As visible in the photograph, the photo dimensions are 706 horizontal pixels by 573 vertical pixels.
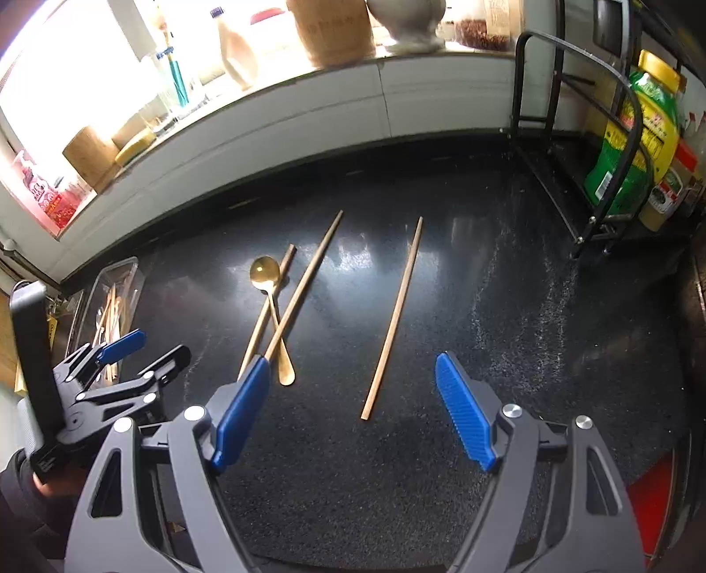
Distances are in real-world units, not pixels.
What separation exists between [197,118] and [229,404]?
0.404m

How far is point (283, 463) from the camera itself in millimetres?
222

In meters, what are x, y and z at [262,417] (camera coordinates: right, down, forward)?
(-0.097, 0.134, 0.249)

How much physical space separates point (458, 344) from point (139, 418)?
26.5 cm

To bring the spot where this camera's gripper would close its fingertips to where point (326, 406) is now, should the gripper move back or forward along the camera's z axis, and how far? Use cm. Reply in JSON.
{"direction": "forward", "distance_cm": 11.4}

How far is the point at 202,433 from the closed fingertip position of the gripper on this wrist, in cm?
8.0

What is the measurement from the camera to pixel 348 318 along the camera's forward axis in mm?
283

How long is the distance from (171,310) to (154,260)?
16.3cm

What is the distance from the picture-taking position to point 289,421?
242 mm

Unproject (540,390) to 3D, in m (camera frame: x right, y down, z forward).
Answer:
(0.178, 0.097, 0.201)

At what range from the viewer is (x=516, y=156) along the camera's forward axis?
32.8 centimetres

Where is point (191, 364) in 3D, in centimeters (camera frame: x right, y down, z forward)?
(-21.2, 9.8, 29.7)

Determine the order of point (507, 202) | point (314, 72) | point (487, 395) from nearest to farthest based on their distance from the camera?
point (487, 395), point (314, 72), point (507, 202)

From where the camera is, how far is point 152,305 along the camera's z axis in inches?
14.51

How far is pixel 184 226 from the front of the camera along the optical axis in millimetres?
446

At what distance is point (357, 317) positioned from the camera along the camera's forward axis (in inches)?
11.04

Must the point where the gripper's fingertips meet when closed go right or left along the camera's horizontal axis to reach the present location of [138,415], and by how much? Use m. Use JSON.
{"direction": "left", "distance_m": 0.128}

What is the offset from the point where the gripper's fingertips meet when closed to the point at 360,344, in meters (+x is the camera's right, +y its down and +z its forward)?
(0.004, 0.018, 0.137)

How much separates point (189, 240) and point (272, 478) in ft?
1.329

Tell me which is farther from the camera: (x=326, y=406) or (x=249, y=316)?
(x=249, y=316)

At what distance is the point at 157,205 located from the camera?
40.7 centimetres

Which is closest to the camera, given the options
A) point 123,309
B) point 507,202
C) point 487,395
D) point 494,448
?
point 494,448

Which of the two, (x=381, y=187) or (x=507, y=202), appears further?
(x=381, y=187)

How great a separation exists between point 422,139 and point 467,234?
0.168 meters

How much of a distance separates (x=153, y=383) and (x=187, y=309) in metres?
0.236

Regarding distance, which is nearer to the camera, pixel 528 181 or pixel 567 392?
pixel 567 392

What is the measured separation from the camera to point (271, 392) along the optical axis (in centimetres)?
26.1
